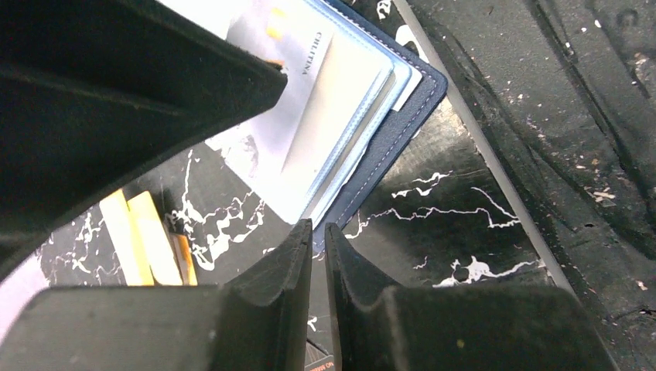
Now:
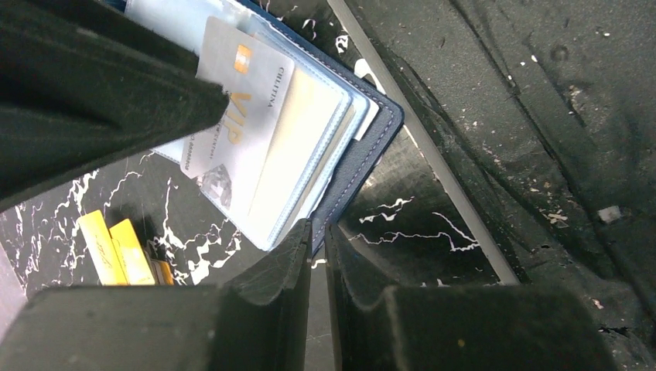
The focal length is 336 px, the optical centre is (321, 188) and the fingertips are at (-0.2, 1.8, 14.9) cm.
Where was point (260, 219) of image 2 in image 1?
[288, 191]
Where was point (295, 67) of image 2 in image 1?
[334, 32]
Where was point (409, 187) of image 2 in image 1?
[448, 161]
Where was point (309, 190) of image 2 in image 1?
[341, 162]
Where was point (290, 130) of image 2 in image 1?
[325, 99]
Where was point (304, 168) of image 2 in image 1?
[338, 139]
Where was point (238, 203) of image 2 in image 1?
[264, 176]
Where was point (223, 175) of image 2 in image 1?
[250, 146]
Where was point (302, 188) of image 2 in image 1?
[335, 160]
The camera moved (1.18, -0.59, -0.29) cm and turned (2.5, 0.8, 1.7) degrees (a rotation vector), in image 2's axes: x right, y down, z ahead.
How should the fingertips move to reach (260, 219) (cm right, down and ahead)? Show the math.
In image 1: (288, 191)
Lens distortion: small
Corrected for the turn = (288, 191) rotated by (-2.5, -0.8, -1.7) degrees = (284, 207)
Shift in x = 284 - 260 = 24 px
Pixels from centre = 284 - 321 = -37 px
Depth = (focal length × move right - pixels from centre × move ahead) / shift = (336 × 1.18 - (-37) × (-0.29)) / 24 = (396.48 - 10.73) / 24 = 385.75 / 24 = 16.1 cm
Right of the camera = (x - centre x) × depth / focal length = (260 - 321) × 16.1 / 336 = -2.9 cm
Down from the camera = (y - centre y) × depth / focal length = (219 - 188) × 16.1 / 336 = 1.5 cm
Offset = (right, down, depth) - fingertips = (-2.9, 1.5, 16.1) - (-0.2, 1.8, 14.9) = (-2.7, -0.3, 1.2) cm
Would closing now pinch that exact spot? maybe
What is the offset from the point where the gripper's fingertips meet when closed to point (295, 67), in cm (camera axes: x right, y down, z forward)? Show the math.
In image 1: (334, 32)
Lens distortion: small
Corrected for the turn = (334, 32) rotated by (-2.5, -0.8, -1.7) degrees = (325, 49)
Shift in x = 325 - 295 = 30 px
Pixels from centre = 325 - 321 = 4 px
Depth = (focal length × move right - pixels from centre × move ahead) / shift = (336 × 1.18 - 4 × (-0.29)) / 30 = (396.48 - (-1.16)) / 30 = 397.64 / 30 = 13.3 cm
Right of the camera = (x - centre x) × depth / focal length = (295 - 321) × 13.3 / 336 = -1.0 cm
Down from the camera = (y - centre y) × depth / focal length = (67 - 188) × 13.3 / 336 = -4.8 cm
Offset = (right, down, depth) - fingertips = (-1.0, -4.8, 13.3) - (-0.2, 1.8, 14.9) = (-0.8, -6.6, -1.6) cm
Would closing now pinch that exact spot? no
